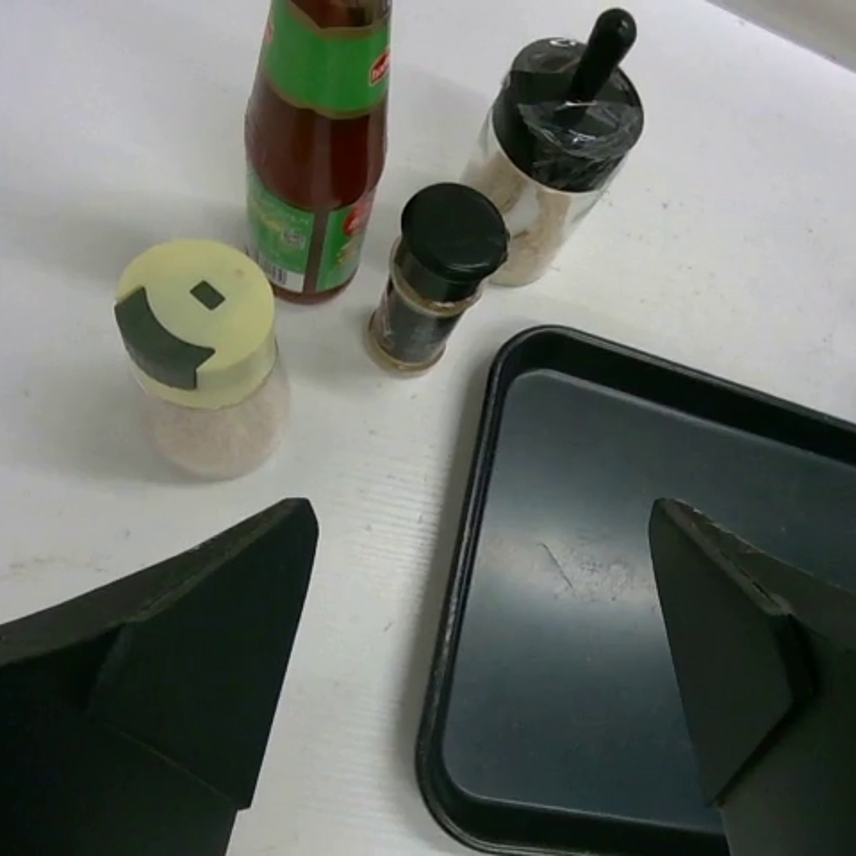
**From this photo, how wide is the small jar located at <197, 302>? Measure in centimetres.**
4.5 cm

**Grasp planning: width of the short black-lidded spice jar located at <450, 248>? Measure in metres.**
roughly 0.035 m

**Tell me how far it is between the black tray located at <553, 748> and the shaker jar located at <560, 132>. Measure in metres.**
~0.268 m

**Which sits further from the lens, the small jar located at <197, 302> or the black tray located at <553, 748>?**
I think the black tray.

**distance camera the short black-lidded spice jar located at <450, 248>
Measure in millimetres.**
Around 255 mm.

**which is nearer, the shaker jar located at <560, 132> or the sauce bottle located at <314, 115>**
The sauce bottle is closer to the camera.

